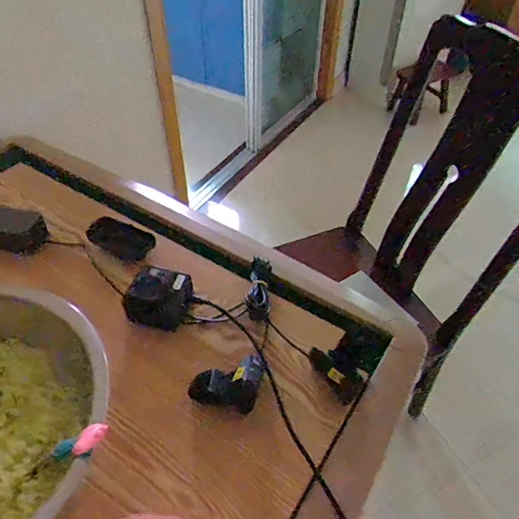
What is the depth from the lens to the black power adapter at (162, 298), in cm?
65.4
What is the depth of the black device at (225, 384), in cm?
56.6
